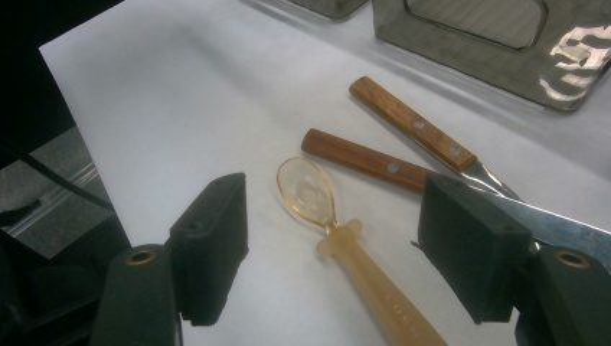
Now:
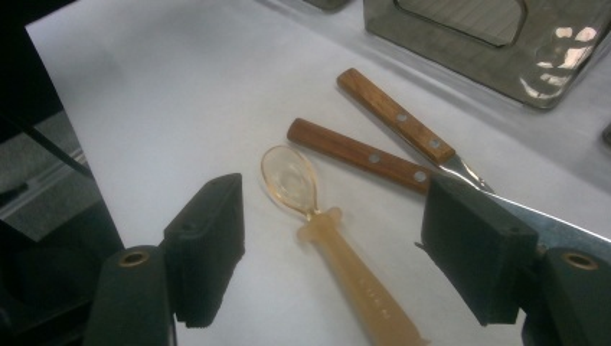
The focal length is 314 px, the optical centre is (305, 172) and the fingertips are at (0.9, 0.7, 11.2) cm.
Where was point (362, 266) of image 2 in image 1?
[386, 281]
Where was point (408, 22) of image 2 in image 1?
[419, 27]
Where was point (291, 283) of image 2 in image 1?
[312, 299]
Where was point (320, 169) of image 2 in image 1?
[337, 180]
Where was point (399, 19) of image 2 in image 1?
[410, 25]
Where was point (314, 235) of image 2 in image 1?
[335, 249]
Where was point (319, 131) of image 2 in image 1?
[334, 142]
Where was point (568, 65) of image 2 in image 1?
[592, 65]
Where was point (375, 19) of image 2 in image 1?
[385, 26]
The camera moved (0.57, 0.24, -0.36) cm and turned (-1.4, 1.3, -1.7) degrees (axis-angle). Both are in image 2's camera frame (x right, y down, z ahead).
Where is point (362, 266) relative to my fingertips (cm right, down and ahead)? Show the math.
Match in image 1: (386, 281)
Lens distortion: small
With the camera's turn undone = (386, 281) rotated by (1.4, -1.3, 1.7) degrees = (375, 274)
Shift in x = 375 - 362 = 13 px
Pixels from centre = 375 - 305 = 70 px
Depth = (focal length * move right - pixels from centre * move ahead) / shift = (314 * 0.57 - 70 * (-0.36)) / 13 = (178.98 - (-25.2)) / 13 = 204.18 / 13 = 15.7 cm
Right of the camera = (x - centre x) * depth / focal length = (362 - 305) * 15.7 / 314 = 2.9 cm
Down from the camera = (y - centre y) * depth / focal length = (266 - 172) * 15.7 / 314 = 4.7 cm
Offset = (right, down, depth) - fingertips = (2.9, 4.7, 15.7) - (0.9, 0.7, 11.2) = (2.0, 4.0, 4.5) cm
Between the fingers? no
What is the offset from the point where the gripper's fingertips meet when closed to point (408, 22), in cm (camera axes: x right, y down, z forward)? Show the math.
Match in image 1: (419, 27)
Lens distortion: small
With the camera's turn undone = (419, 27) rotated by (1.4, -1.3, 1.7) degrees = (417, 22)
Shift in x = 417 - 408 = 9 px, too small to triangulate
Depth ≈ 21.5 cm
Right of the camera = (x - centre x) * depth / focal length = (408 - 305) * 21.5 / 314 = 7.1 cm
Down from the camera = (y - centre y) * depth / focal length = (22 - 172) * 21.5 / 314 = -10.3 cm
Offset = (right, down, depth) - fingertips = (7.1, -10.3, 21.5) - (0.9, 0.7, 11.2) = (6.2, -11.0, 10.3) cm
Between the fingers? no
